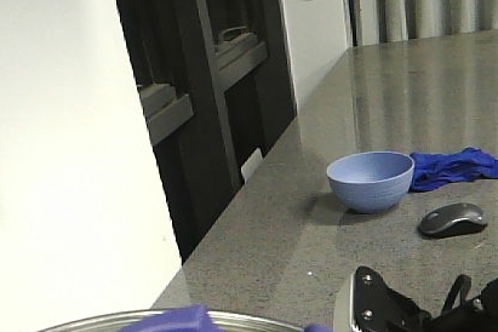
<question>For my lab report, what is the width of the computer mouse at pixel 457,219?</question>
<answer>roughly 0.046m</answer>
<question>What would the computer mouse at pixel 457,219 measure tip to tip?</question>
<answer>roughly 0.092m</answer>
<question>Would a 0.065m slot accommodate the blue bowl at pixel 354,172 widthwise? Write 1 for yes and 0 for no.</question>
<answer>0</answer>
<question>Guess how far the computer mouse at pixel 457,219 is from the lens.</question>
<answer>roughly 0.870m</answer>
